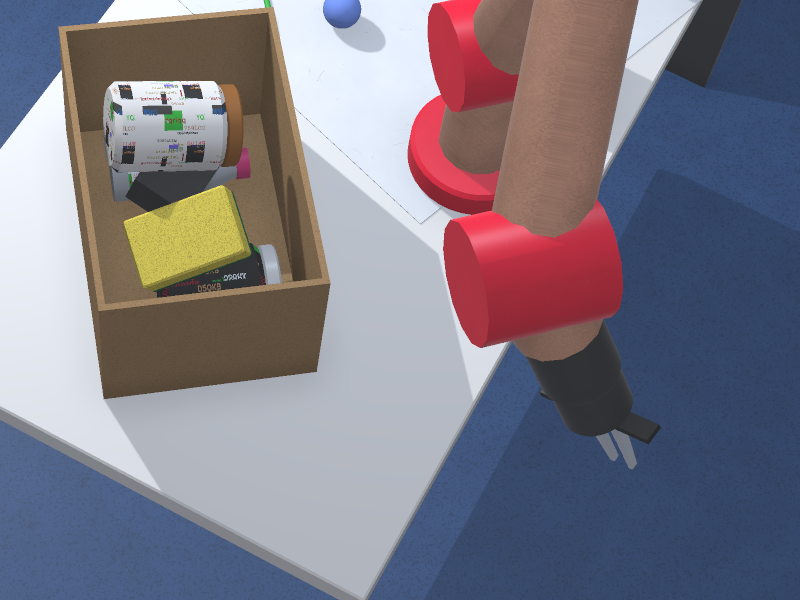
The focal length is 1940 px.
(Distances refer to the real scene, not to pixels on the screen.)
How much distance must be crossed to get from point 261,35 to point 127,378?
0.352 m

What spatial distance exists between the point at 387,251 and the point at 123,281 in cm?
25.8

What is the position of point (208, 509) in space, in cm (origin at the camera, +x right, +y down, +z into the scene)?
(-17.3, 18.9, 175.0)

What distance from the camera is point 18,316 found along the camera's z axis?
71.79 inches

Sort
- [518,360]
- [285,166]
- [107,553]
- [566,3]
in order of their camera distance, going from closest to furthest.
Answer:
[566,3], [285,166], [107,553], [518,360]

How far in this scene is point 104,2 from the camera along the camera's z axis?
278.9 cm

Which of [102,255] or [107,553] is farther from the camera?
[107,553]

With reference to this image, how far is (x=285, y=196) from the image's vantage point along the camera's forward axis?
1851 mm

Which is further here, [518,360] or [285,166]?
[518,360]

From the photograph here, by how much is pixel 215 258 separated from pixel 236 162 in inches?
4.02

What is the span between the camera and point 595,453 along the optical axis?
99.40 inches

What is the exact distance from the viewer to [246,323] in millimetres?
1716

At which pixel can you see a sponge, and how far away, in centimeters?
(187, 239), 173.2 centimeters

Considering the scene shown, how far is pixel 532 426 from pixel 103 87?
0.889 m

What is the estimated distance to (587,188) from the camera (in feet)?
4.883

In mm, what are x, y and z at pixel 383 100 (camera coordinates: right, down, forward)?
(-17, -204, 1987)

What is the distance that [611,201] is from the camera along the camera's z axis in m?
2.718

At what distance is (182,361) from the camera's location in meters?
1.756
